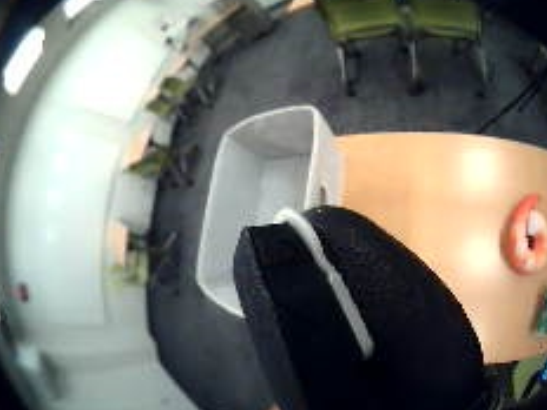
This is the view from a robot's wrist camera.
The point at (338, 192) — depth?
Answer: 32.1 centimeters
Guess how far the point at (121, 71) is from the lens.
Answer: 130.1 centimeters
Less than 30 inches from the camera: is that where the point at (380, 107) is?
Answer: Nope
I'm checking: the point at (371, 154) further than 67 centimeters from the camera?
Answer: Nope
